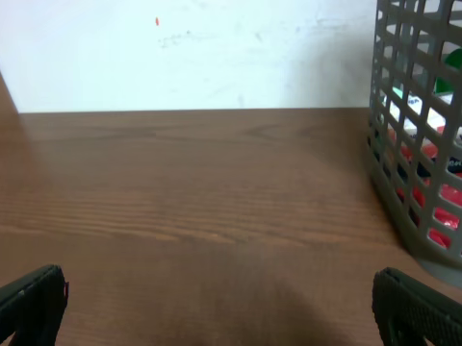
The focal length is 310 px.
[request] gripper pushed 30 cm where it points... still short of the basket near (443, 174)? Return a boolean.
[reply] False
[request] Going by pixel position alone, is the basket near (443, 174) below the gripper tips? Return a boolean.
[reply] False.
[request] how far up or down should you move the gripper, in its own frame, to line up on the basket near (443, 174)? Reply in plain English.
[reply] The TCP, moving up or down in the tool frame to center on the basket near (443, 174), needs to go 2.7 cm down.
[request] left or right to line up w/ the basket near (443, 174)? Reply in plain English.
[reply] To bring the tool in line with the basket near (443, 174), nudge it right.
